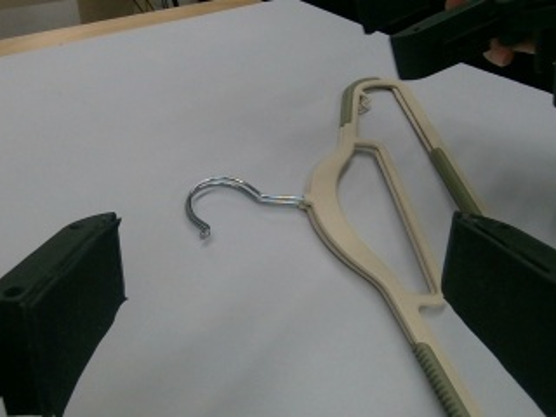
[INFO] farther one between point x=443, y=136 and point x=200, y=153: point x=443, y=136
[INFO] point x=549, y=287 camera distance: 0.071 metres
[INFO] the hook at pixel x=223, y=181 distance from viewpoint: 0.266 metres
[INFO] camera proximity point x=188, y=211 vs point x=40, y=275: point x=40, y=275
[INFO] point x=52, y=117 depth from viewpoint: 0.291 metres
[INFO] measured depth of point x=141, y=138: 0.290 metres
